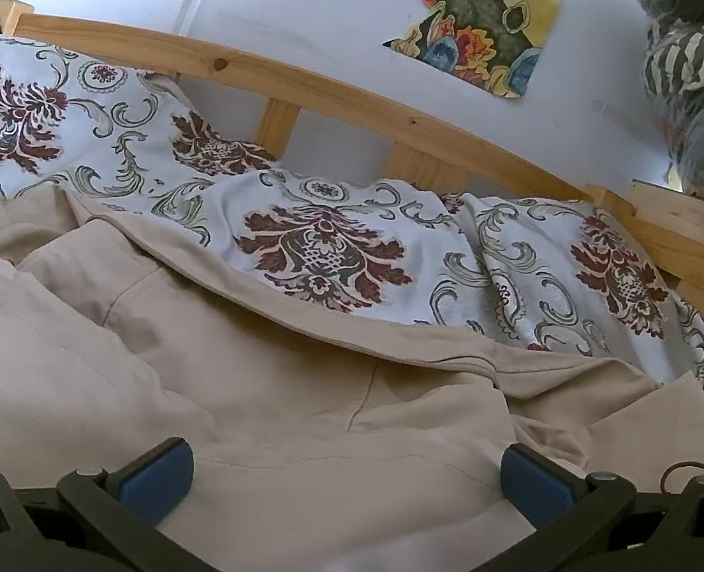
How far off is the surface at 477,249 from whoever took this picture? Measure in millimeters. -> Maybe 487 millimeters.
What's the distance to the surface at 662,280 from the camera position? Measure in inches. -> It's 19.5 inches away.
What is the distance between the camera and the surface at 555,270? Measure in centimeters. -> 44.3 centimeters.
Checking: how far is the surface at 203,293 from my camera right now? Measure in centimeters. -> The surface at 203,293 sits about 21.8 centimeters away.
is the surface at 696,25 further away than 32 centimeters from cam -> Yes.
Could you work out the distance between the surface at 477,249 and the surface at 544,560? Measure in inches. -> I get 17.7 inches.
